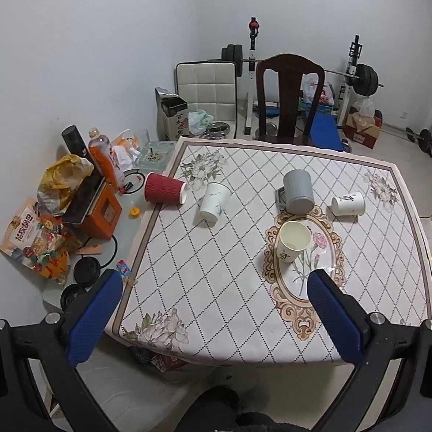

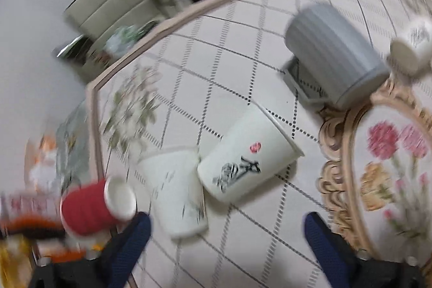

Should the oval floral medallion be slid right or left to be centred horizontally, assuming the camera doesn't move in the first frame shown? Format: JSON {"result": "left"}
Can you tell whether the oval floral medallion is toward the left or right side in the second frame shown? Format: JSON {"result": "right"}
